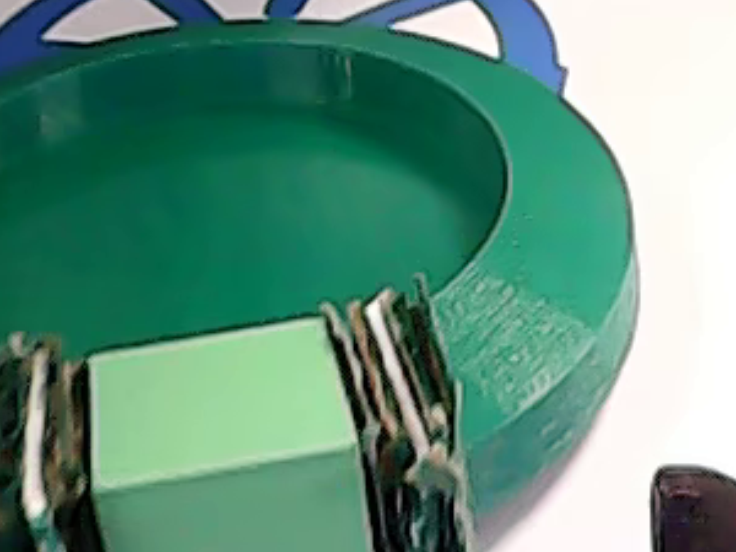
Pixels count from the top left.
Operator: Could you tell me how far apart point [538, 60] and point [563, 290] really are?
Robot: 3.7 inches
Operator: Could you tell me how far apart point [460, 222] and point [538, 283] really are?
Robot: 1.6 inches
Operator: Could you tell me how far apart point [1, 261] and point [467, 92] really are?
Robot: 3.0 inches
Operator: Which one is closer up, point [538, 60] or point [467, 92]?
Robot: Point [467, 92]
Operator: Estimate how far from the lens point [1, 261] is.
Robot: 9.7 inches
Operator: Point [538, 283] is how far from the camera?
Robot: 8.2 inches
